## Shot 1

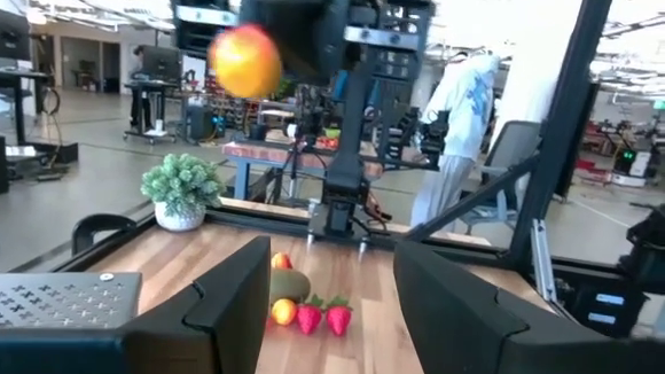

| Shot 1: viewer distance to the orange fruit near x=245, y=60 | 0.174m |
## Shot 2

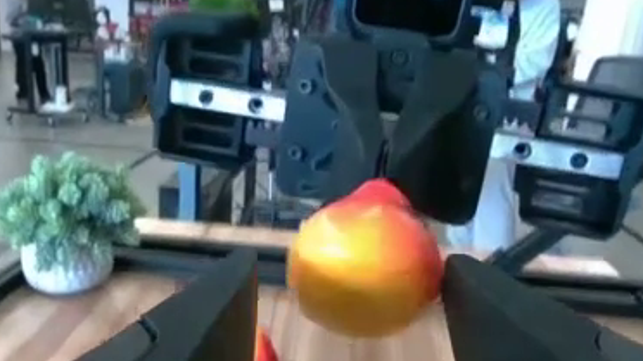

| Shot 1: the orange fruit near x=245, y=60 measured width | 0.034m |
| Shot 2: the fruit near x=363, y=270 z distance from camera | 0.110m |
